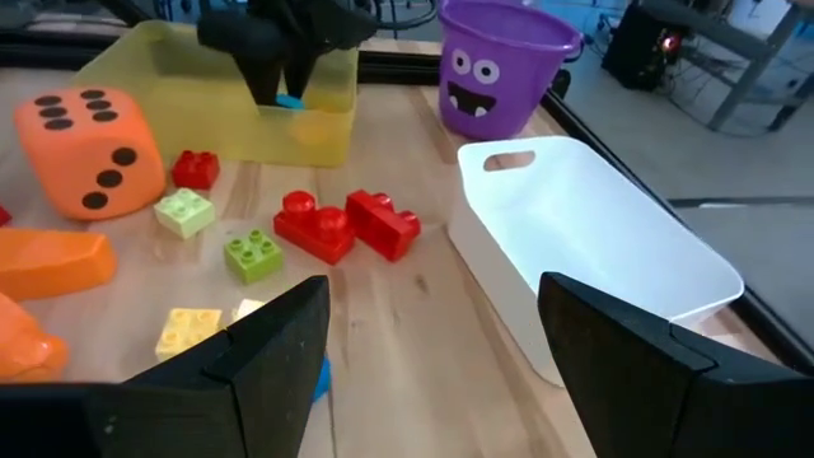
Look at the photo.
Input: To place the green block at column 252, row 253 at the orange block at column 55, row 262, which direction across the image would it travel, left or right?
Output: Left
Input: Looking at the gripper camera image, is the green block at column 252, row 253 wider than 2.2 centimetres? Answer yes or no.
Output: Yes
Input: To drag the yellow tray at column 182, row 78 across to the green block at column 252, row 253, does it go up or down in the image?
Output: Down
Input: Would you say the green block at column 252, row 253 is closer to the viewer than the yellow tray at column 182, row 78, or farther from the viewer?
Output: Closer
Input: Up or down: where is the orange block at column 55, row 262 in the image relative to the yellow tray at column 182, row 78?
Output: Down
